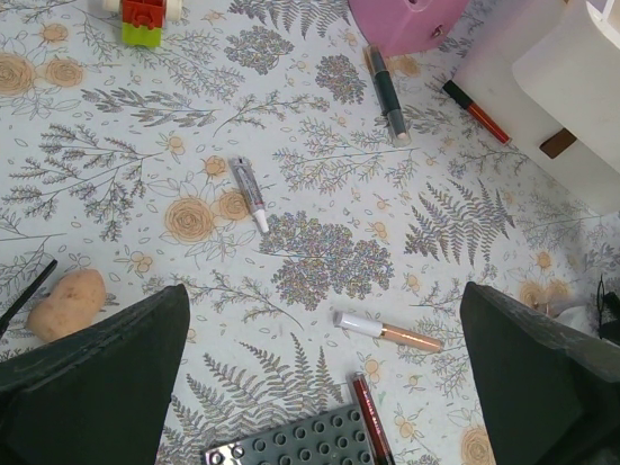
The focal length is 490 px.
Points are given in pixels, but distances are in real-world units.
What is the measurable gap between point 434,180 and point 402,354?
0.631ft

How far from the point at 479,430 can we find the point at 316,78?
380mm

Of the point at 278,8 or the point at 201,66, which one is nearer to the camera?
the point at 201,66

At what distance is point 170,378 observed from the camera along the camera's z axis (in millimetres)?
137

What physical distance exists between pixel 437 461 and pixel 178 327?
0.35 meters

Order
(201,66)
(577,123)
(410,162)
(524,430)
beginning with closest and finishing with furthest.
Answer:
(524,430), (577,123), (201,66), (410,162)

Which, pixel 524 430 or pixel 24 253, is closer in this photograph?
pixel 524 430

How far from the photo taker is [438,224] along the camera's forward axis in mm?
498

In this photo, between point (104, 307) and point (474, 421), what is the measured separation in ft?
1.09

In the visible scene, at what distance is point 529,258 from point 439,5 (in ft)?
0.96

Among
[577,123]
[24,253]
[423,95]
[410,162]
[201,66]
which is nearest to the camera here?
[24,253]

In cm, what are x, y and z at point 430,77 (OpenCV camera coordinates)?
(14.4, -18.5, 56.9)

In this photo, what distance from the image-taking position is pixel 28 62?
40.0 centimetres

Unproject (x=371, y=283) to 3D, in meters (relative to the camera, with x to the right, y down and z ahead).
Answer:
(0.058, 0.047, 0.447)

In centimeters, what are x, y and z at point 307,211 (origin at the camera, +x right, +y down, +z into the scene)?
(-0.1, -2.0, 44.8)

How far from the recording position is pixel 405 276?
0.46m

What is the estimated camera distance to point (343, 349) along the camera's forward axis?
414 mm

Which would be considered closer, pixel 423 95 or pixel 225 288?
pixel 225 288

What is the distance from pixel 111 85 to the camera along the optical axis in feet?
1.38

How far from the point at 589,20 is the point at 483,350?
0.995 feet

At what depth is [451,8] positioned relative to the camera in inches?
20.64

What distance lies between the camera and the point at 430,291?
466mm

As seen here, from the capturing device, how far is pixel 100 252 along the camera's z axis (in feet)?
1.22
